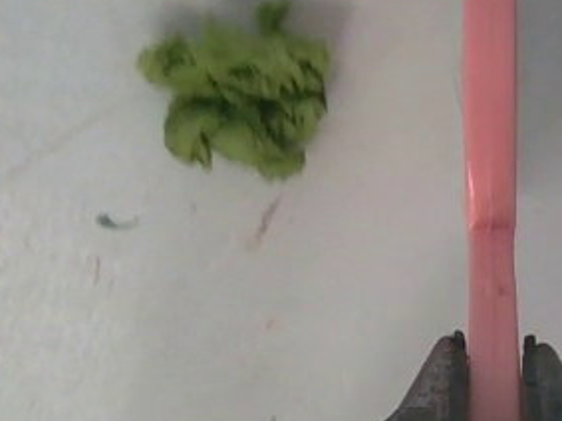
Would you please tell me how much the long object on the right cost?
Sorry, I can't tell its price.
Am I right that point (294, 217) is closer to the camera than the point @ (491, 138), or not? Yes or no?
No
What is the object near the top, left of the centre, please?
A crumpled, soft-looking green bundle.
Say the depth of point (491, 366). A rough figure will do.
118 mm
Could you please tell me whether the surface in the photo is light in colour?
Yes, the surface is light in colour.
